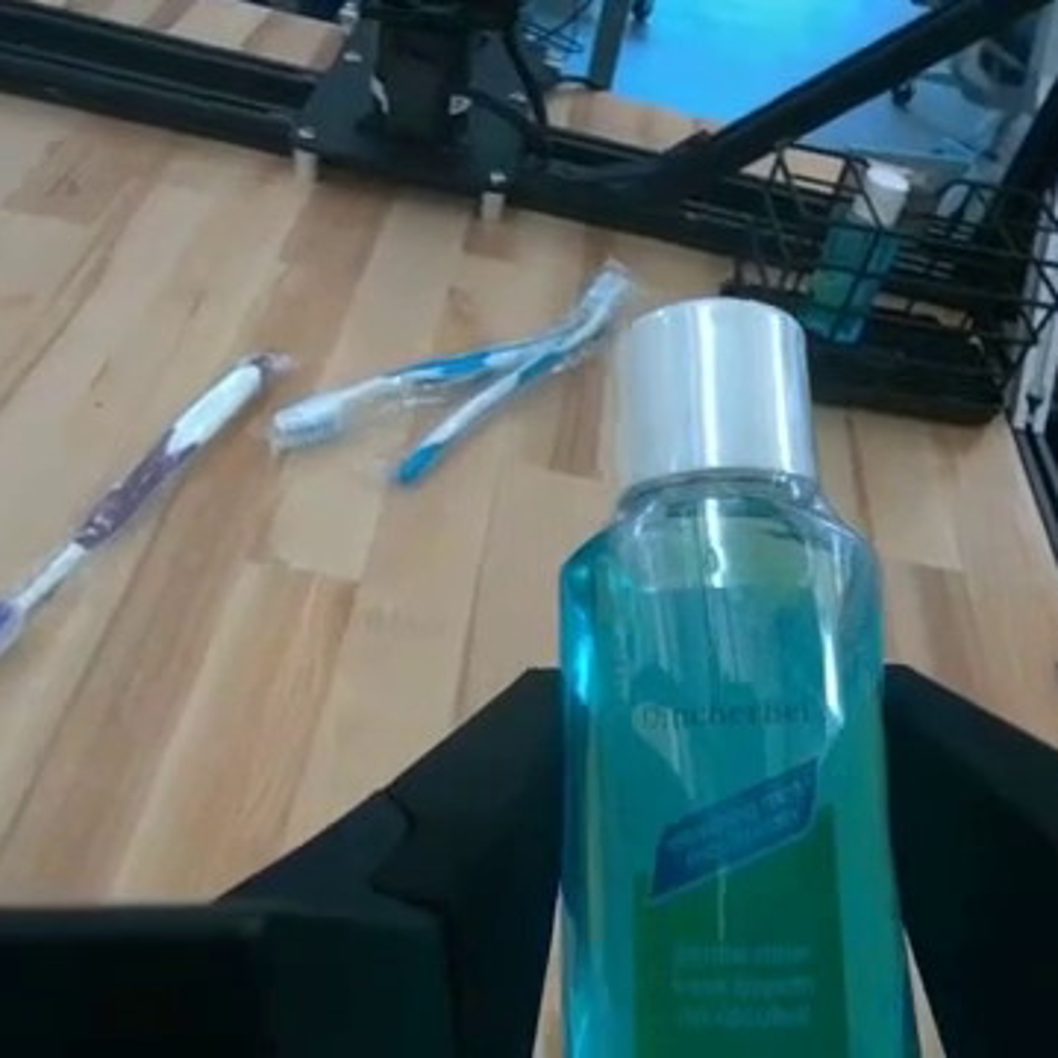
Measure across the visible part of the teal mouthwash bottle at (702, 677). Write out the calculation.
Physical span ≈ 3.3 cm
Edges: (562, 679), (883, 676)
Span in pixels = √((883 − 562)² + (679 − 676)²) = 321 px
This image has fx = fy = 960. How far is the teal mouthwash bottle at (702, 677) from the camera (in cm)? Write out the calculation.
Distance from the camera = focal length × physical span / span in pixels = 960 × 3.3 / 321 = 9.9 cm
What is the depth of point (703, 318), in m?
0.104
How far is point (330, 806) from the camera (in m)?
0.306
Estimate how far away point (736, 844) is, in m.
0.088
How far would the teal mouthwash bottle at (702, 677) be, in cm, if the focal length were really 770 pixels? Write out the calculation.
Distance from the camera = focal length × physical span / span in pixels = 770 × 3.3 / 321 = 7.9 cm
